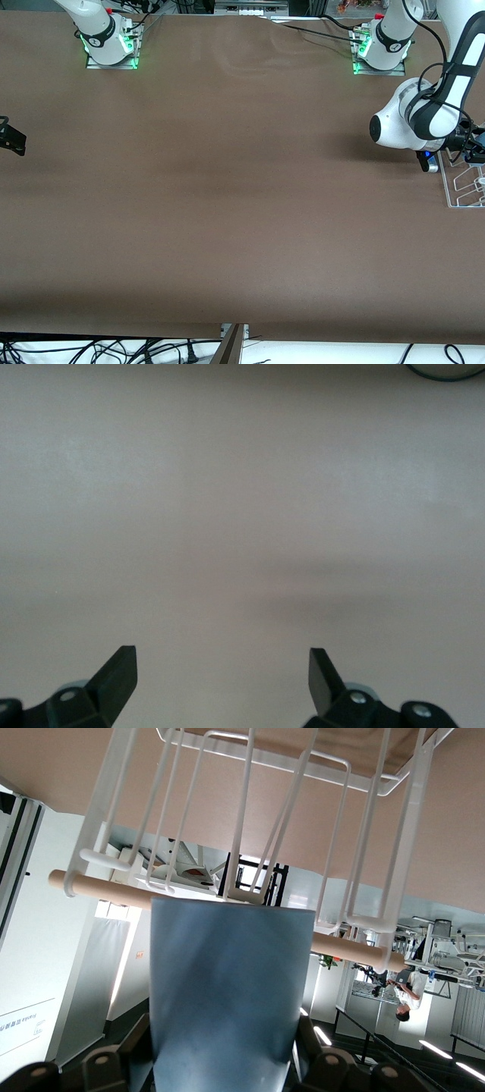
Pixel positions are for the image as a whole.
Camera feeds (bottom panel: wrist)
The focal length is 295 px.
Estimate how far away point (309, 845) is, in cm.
49.5
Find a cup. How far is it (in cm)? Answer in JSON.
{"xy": [228, 986], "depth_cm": 10.6}
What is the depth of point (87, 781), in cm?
44.2
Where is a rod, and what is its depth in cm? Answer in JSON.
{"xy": [98, 888], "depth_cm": 19.7}
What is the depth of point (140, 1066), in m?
0.128
